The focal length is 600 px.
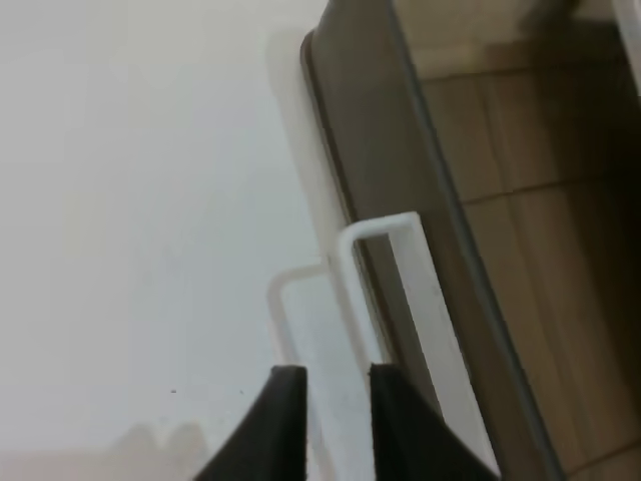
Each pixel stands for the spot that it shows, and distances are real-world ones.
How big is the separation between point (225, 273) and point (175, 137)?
0.209ft

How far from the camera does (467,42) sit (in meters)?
0.327

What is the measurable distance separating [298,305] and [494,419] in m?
0.097

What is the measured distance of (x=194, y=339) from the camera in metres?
0.247

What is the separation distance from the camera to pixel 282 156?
27.8cm

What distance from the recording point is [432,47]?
12.59 inches

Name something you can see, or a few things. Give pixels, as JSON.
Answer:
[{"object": "handle", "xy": [428, 295]}]

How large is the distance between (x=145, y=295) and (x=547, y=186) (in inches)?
8.32

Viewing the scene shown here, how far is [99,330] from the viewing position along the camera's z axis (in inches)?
9.32

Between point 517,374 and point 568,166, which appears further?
point 568,166

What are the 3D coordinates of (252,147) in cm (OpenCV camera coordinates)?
(-3.0, -4.4, 27.5)

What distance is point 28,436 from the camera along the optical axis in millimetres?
221

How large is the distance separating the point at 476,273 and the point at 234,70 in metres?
0.155

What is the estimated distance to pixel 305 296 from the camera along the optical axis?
0.265 meters

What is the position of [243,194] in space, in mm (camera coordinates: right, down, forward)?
(-33, -22, 268)

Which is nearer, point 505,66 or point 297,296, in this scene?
point 297,296

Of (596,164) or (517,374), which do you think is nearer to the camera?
(517,374)

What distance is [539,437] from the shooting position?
0.181m
